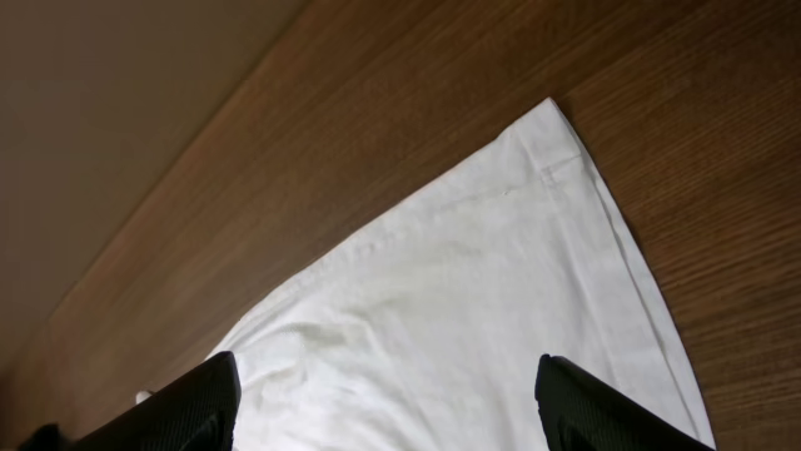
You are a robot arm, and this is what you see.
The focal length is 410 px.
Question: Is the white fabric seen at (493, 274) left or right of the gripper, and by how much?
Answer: right: 0.060 m

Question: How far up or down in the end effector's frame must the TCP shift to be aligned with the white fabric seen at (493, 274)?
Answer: down: 0.064 m

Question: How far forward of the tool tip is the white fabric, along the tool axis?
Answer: 0.148 m

